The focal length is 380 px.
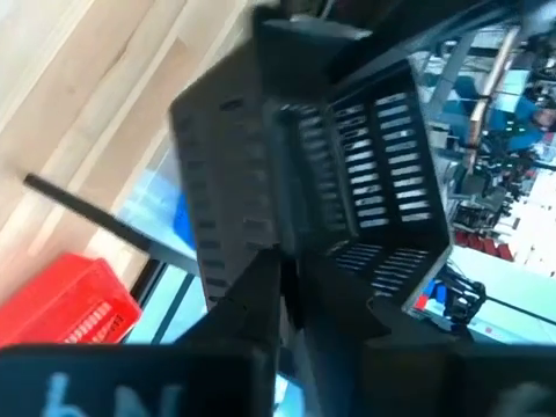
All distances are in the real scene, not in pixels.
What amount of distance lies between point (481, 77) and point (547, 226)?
1.817 meters

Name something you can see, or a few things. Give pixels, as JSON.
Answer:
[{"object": "black basket", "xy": [272, 236]}]

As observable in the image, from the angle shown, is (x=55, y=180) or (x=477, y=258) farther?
(x=477, y=258)

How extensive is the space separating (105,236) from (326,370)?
412 mm

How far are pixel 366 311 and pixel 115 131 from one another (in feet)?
1.282

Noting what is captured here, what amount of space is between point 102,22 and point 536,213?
14.411ft

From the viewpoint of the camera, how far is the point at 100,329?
1.386 ft

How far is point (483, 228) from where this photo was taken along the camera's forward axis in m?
4.052

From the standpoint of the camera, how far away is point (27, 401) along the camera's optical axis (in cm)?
3.3

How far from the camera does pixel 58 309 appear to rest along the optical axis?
39.5cm

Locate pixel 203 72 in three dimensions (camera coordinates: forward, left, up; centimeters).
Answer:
(47.7, 9.8, 17.7)

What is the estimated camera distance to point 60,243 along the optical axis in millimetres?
378

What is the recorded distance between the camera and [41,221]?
35.2cm

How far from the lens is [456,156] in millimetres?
3216

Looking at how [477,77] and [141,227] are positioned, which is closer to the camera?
[141,227]

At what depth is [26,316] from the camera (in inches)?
12.86

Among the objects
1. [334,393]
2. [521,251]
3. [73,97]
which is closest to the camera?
[334,393]

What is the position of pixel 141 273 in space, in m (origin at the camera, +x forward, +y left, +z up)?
(0.495, 0.186, -0.089)
